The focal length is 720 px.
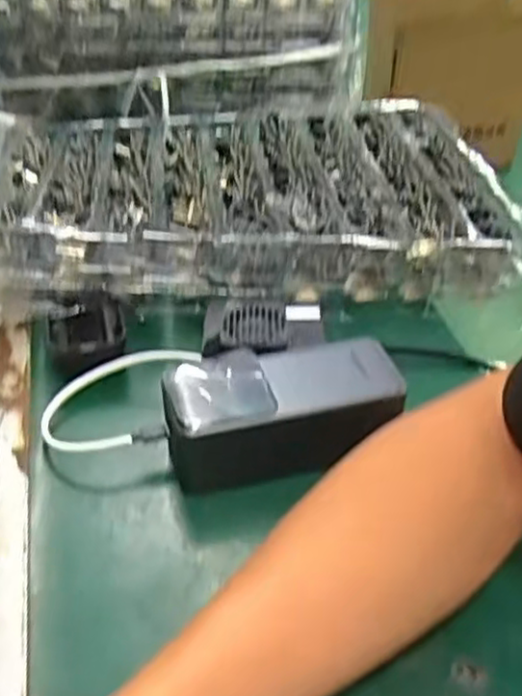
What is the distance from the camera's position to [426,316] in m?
0.529

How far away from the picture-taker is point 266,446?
1.304 ft

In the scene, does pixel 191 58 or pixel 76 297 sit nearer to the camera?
pixel 76 297

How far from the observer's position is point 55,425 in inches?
18.11

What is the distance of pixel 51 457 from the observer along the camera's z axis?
42.0cm

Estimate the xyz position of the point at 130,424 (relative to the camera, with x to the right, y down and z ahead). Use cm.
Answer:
(-8.6, 5.0, 46.8)

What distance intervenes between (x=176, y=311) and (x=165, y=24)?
39.5 centimetres

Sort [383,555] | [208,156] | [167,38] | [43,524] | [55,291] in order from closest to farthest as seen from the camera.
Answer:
[383,555], [43,524], [55,291], [208,156], [167,38]

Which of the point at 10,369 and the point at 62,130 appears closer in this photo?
the point at 10,369

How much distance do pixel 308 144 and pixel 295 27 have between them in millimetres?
195

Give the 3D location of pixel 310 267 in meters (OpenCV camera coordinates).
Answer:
(0.033, -0.054, 0.524)

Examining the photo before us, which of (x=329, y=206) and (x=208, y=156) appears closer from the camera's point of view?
(x=329, y=206)

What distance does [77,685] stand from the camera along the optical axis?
1.007 feet

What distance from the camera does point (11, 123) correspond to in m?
0.795

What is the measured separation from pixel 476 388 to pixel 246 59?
54.1 cm

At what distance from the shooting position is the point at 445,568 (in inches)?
12.52

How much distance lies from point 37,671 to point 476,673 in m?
0.200

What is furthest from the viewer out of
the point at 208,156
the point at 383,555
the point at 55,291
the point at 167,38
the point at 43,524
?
the point at 167,38

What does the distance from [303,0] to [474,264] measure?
352mm

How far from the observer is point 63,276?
479mm

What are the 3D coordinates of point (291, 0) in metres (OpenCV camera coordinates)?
(0.025, -0.321, 0.745)

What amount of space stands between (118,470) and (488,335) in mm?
287

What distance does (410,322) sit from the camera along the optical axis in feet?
1.710
